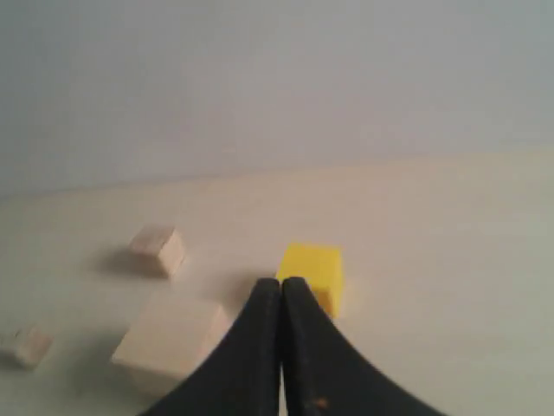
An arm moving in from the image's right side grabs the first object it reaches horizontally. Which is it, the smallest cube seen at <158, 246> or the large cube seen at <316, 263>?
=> The large cube
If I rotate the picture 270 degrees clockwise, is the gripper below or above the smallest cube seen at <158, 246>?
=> Above
